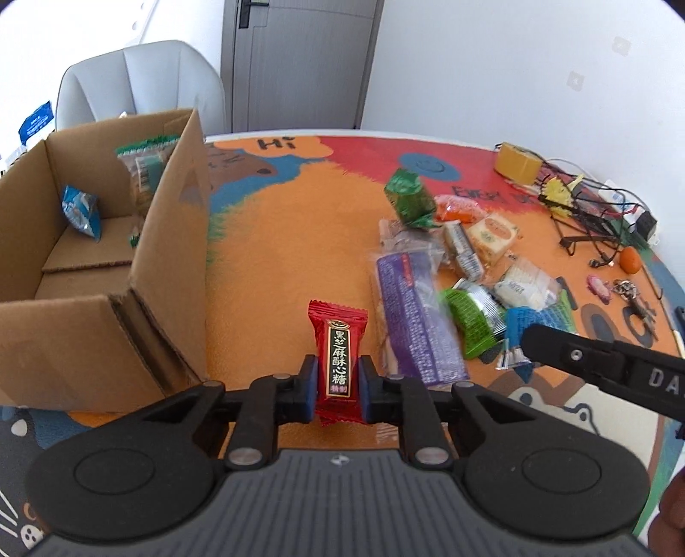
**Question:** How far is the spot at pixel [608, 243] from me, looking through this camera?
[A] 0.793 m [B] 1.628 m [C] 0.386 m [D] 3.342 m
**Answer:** [C]

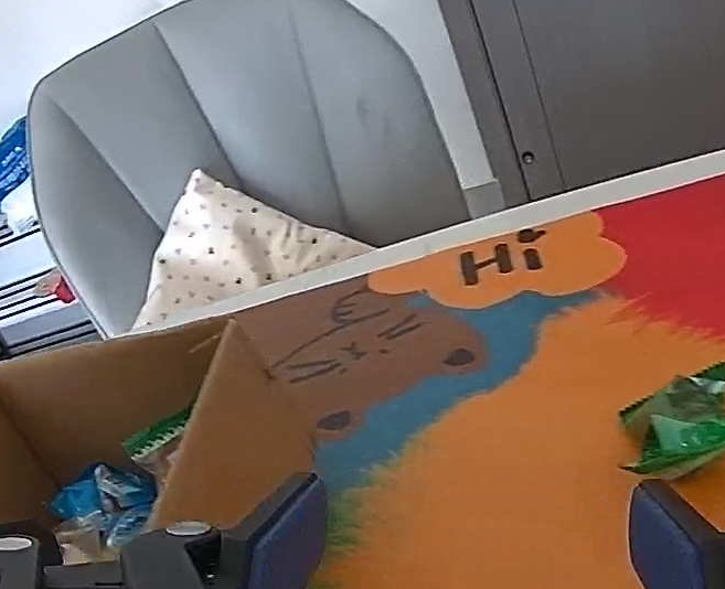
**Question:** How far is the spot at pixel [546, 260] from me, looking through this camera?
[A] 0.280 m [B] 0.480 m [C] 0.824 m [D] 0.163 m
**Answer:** [B]

